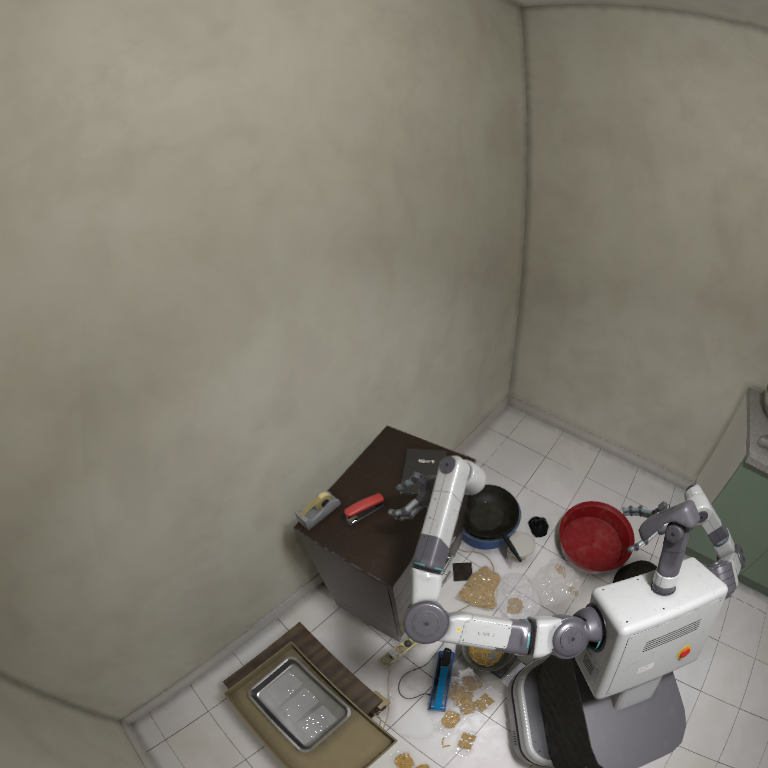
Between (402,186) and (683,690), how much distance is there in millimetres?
2521

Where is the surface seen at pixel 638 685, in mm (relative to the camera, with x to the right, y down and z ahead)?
(652, 772, 621)

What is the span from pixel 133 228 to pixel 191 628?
146.8 cm

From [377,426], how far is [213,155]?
121.4 cm

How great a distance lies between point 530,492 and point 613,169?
72.24 inches

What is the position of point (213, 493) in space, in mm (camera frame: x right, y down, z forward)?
(-542, 348, 1115)

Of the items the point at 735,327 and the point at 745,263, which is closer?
the point at 745,263

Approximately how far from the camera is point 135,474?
88.5cm

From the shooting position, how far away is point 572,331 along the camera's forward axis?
209.5 cm

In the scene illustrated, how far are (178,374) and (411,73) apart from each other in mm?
1203

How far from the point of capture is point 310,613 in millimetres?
1659

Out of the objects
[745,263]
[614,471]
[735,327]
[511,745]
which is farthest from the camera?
[614,471]

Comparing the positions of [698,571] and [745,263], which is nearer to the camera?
[698,571]

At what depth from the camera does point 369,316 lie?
4.423 feet

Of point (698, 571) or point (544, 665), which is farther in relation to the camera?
point (544, 665)

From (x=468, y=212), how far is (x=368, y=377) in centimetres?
83.9

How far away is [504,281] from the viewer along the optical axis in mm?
2024

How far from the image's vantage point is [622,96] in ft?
3.926

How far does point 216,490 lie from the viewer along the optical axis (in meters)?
1.121

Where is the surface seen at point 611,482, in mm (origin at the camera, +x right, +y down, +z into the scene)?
(1428, 618, 2087)

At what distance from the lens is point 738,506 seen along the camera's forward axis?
3.893 ft

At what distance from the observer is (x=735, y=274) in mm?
1233

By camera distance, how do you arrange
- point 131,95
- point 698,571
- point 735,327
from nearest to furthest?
point 131,95 < point 698,571 < point 735,327
